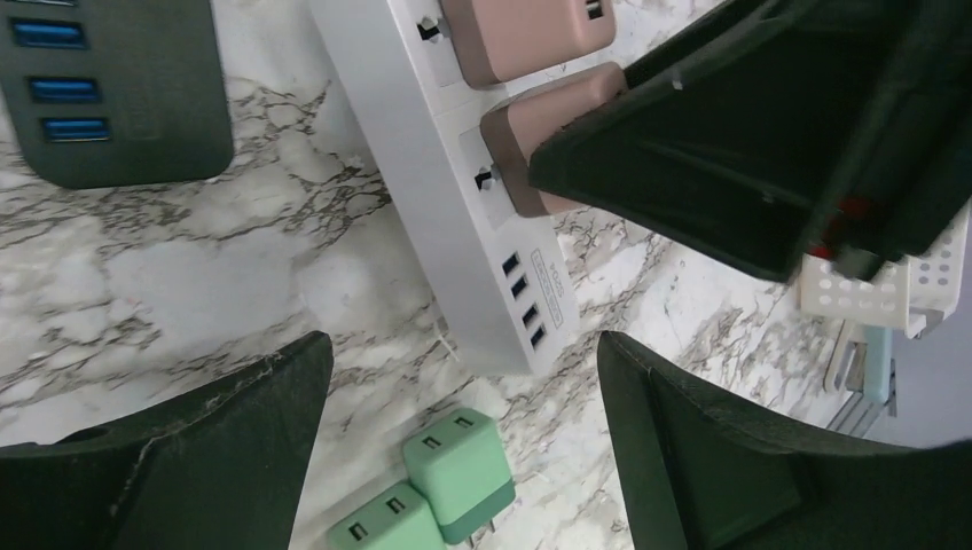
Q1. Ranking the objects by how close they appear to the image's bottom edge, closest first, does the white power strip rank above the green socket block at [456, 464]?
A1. no

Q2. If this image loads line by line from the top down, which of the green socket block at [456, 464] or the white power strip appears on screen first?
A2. the white power strip

